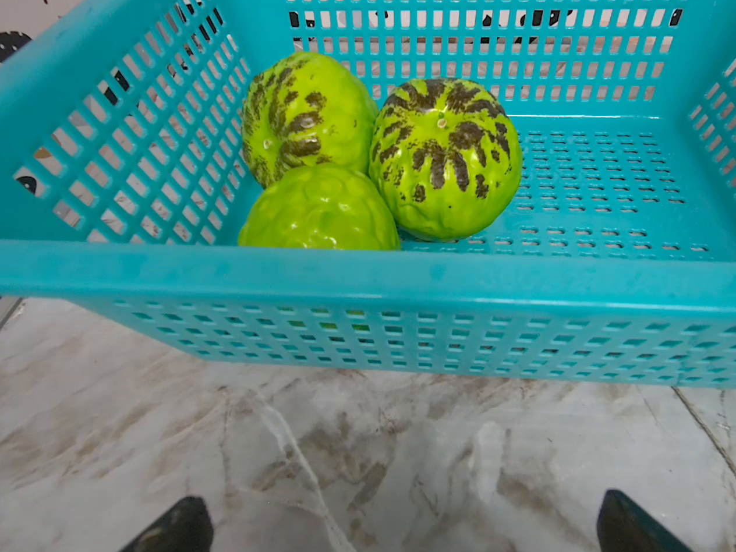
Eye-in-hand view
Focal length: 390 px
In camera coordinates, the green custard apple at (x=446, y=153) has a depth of 17 cm.
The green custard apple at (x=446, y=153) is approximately 7 cm in width.
